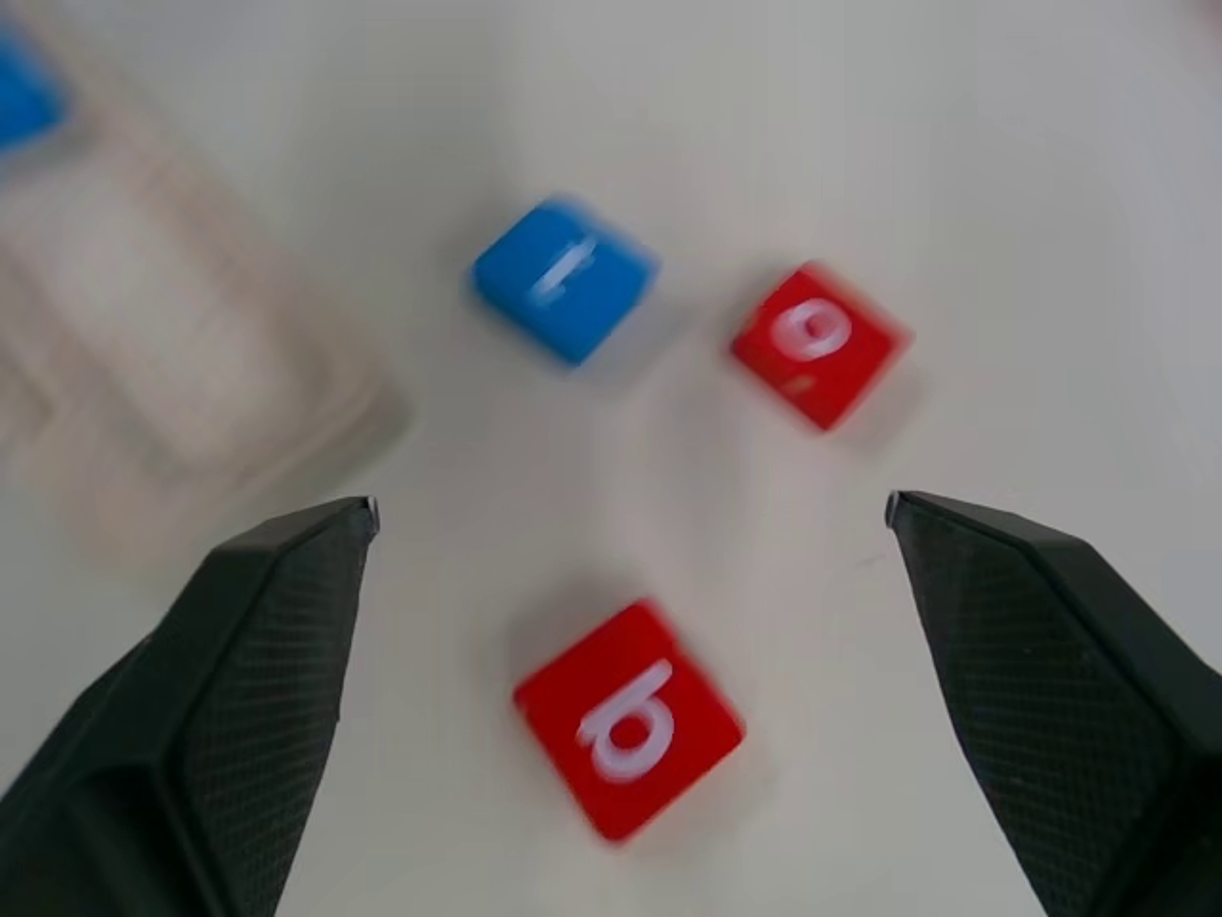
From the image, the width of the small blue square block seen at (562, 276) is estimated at 3.3cm.
